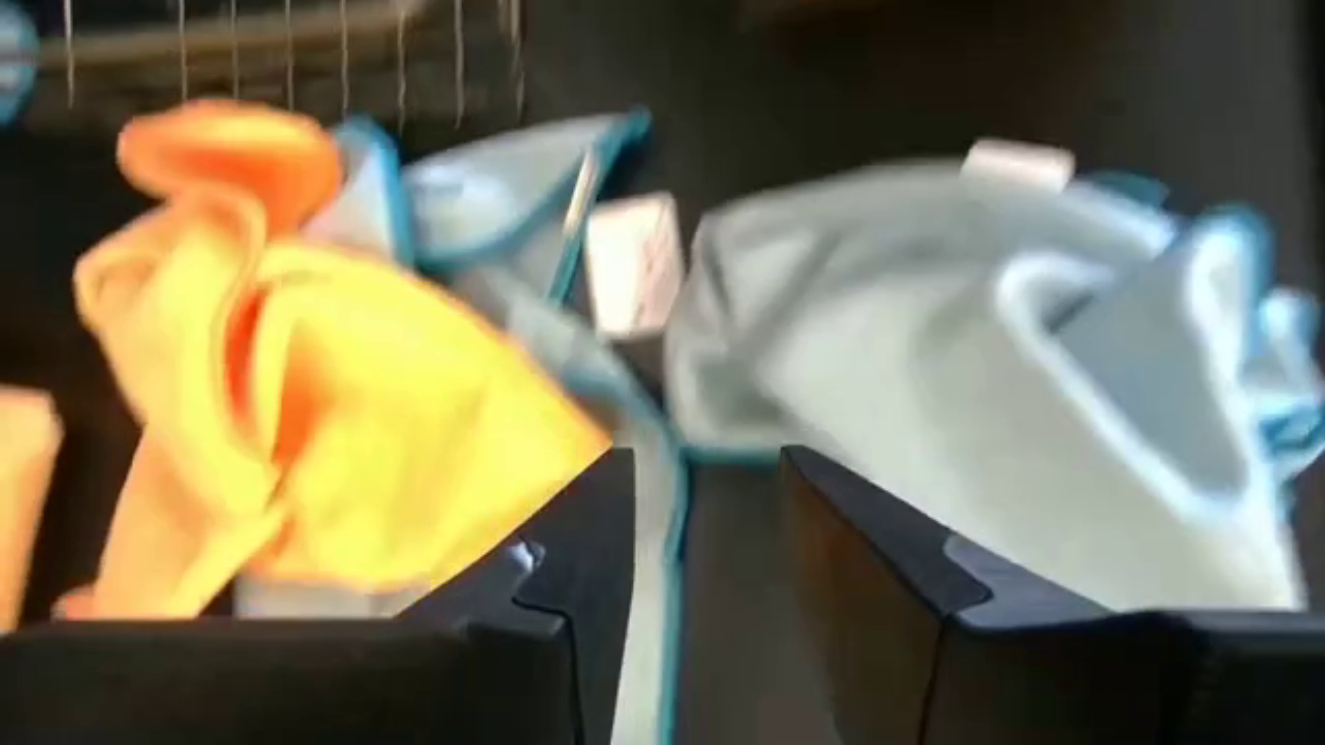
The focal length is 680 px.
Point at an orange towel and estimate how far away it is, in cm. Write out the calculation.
Pixel: (365, 435)
Edges: (107, 357), (542, 373)
Span in pixels = √((542 - 107)² + (373 - 357)²) = 435 px
Physical span ≈ 15.2 cm
Depth = focal length · physical span / span in pixels = 680 · 15.2 / 435 = 23.8 cm
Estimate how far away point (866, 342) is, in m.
0.207
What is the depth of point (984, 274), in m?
0.191
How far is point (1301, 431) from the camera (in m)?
0.205
